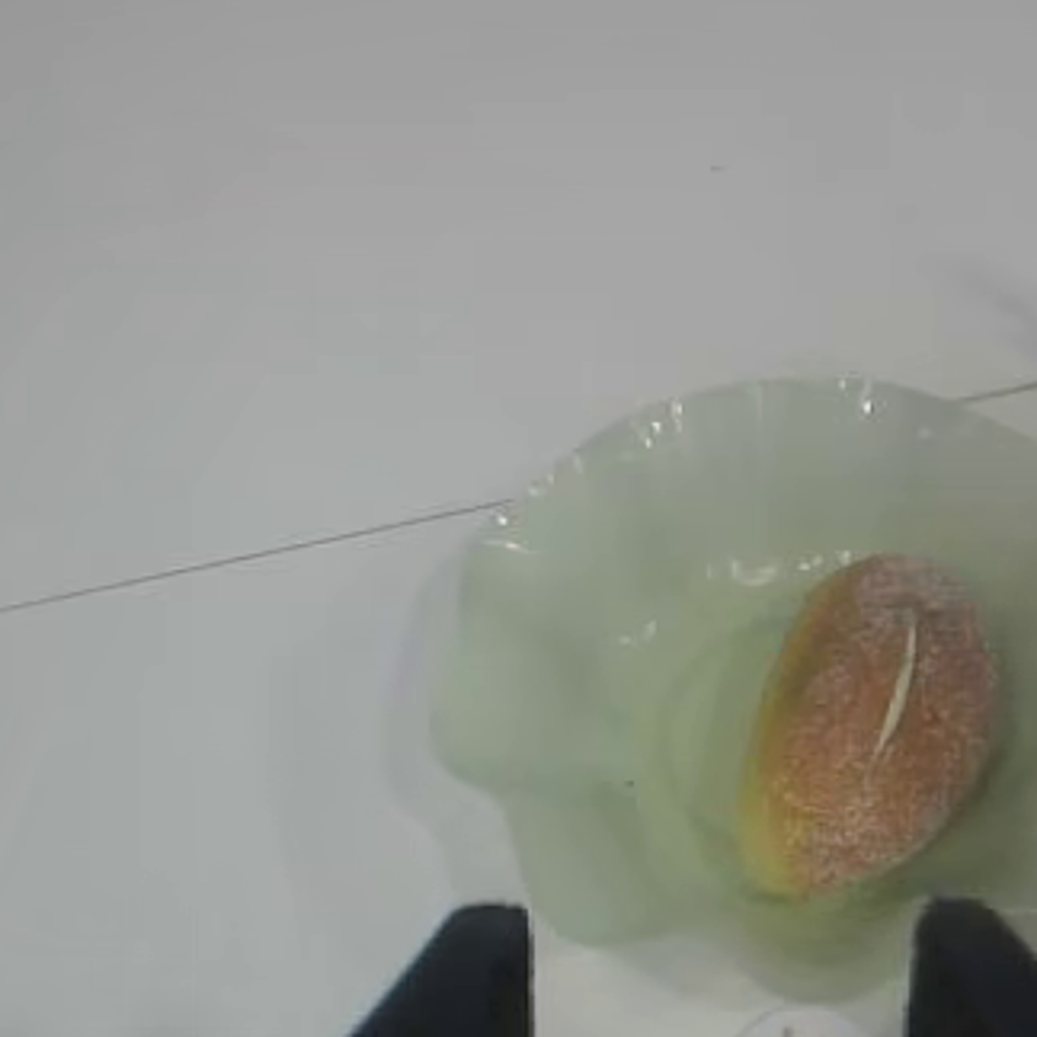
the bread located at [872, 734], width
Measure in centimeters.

6.6cm

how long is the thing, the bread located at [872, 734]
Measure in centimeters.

10.2cm

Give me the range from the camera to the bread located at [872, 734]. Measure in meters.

0.438m

